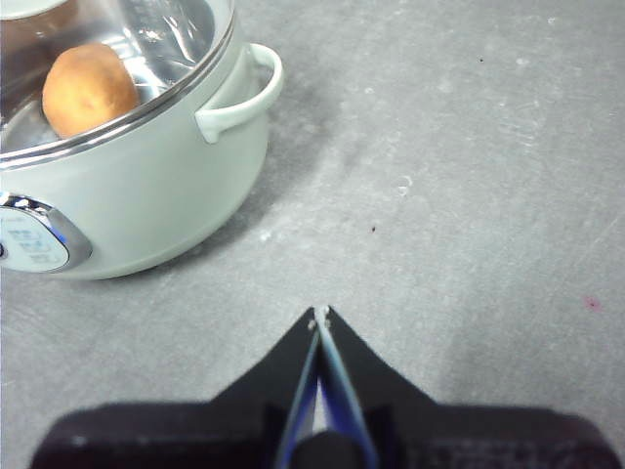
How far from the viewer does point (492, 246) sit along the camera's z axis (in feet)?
1.089

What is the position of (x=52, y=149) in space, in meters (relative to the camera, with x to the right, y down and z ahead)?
(-0.136, -0.042, 0.225)

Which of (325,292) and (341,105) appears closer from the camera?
(325,292)

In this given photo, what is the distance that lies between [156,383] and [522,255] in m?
0.273

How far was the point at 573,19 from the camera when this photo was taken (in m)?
0.479

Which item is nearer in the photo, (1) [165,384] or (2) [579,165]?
(1) [165,384]

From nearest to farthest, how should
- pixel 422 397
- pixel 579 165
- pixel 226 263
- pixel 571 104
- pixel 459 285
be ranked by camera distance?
1. pixel 422 397
2. pixel 459 285
3. pixel 226 263
4. pixel 579 165
5. pixel 571 104

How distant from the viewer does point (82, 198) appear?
0.249 meters

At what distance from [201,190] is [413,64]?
281 mm

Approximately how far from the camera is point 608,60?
0.438 metres

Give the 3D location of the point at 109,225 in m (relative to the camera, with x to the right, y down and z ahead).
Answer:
(-0.128, -0.005, 0.269)

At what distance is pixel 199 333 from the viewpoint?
12.22 inches

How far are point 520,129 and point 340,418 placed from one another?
1.219 feet

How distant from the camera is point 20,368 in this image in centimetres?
30.4

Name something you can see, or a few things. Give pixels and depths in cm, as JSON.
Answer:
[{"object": "handle", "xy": [234, 116], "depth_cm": 25.8}]

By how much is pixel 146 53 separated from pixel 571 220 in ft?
1.237

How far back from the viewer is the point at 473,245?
1.093 ft

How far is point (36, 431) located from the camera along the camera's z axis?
281 millimetres
